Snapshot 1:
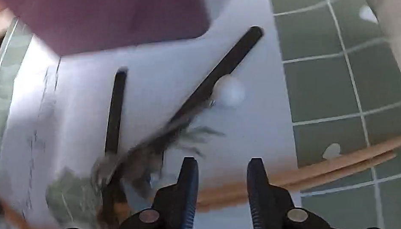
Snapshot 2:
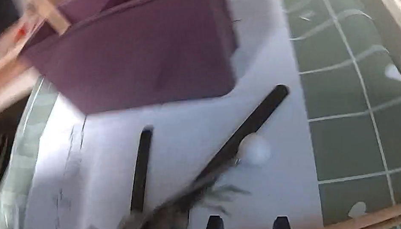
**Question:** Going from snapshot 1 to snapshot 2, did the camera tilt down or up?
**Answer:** up

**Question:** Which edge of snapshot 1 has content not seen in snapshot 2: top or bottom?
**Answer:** bottom

